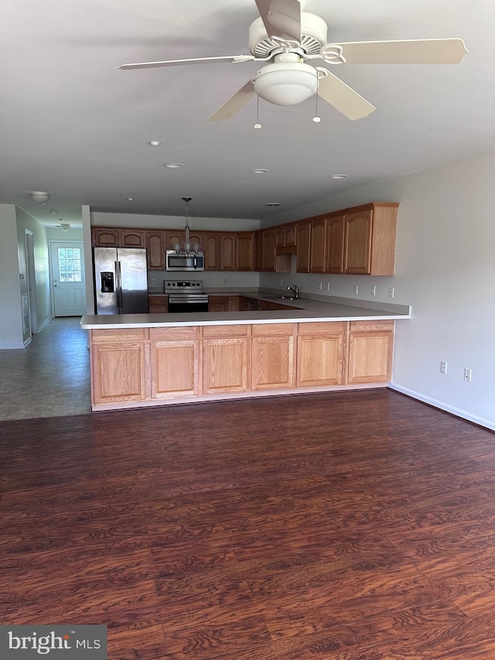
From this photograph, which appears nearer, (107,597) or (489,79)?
(107,597)

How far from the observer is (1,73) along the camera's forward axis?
2154 millimetres

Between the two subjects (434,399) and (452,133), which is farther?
(434,399)

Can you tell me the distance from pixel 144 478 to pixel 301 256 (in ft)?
13.8

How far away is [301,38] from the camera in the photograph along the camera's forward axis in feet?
4.92

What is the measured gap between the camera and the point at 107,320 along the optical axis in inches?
156

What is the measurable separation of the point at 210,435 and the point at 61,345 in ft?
16.1

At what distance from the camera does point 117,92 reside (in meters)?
2.39

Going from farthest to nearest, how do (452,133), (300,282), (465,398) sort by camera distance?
(300,282) → (465,398) → (452,133)

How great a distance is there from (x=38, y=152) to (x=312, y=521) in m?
3.55

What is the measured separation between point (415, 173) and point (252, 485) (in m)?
3.48

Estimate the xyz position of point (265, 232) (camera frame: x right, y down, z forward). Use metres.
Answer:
(0.32, -1.69, 7.37)

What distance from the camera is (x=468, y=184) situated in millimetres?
3689

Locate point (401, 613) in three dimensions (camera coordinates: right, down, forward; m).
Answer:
(0.61, 1.11, 1.66)

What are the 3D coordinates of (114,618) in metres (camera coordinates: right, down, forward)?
(-0.51, 1.10, 1.62)

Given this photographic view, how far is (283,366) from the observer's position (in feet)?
14.7

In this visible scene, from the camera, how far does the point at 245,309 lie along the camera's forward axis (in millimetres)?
7629

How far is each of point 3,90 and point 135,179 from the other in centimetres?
230

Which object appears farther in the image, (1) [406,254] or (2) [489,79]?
(1) [406,254]

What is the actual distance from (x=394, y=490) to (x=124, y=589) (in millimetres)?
1629

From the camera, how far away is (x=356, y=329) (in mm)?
4621

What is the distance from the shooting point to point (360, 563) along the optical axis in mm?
1948

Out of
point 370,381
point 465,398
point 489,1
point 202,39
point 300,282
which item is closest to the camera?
point 489,1
